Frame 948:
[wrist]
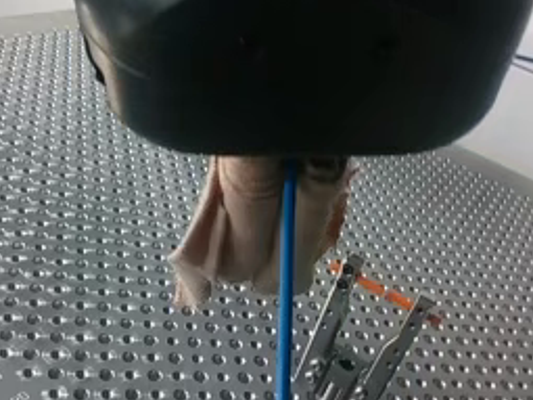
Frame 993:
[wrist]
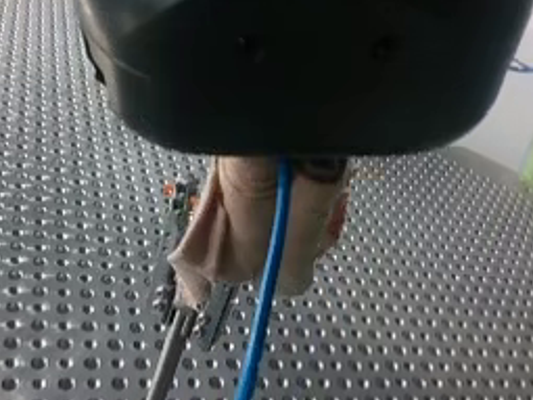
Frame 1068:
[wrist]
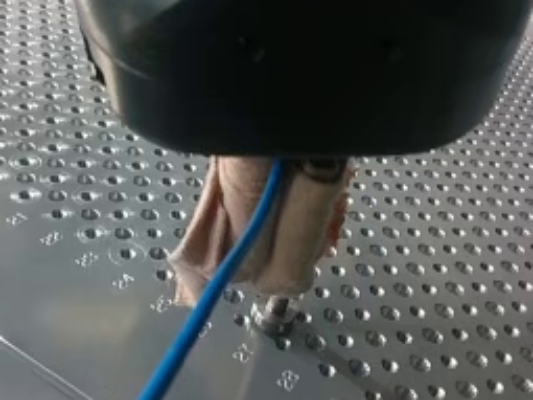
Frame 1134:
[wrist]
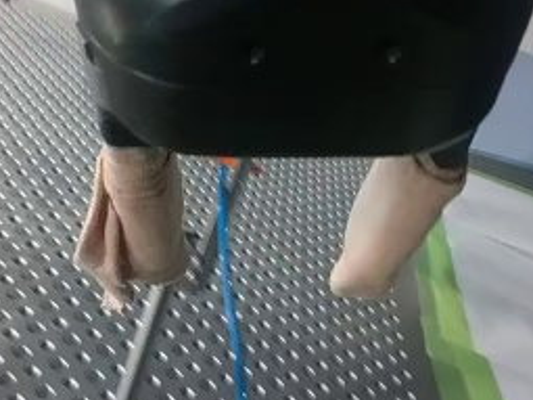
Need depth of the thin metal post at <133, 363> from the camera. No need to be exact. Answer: The thin metal post at <133, 363> appears at a camera distance of 27 cm.
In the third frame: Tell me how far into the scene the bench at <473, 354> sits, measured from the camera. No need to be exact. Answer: From the lens, the bench at <473, 354> is about 28 cm away.
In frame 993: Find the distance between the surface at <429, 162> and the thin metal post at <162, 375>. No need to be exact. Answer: A straight line from the surface at <429, 162> to the thin metal post at <162, 375> would be 55 cm long.
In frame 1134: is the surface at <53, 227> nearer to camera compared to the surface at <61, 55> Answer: yes
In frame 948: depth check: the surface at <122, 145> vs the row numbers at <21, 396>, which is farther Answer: In terms of distance to the camera, between the surface at <122, 145> and the row numbers at <21, 396> the larger belongs to the surface at <122, 145>.
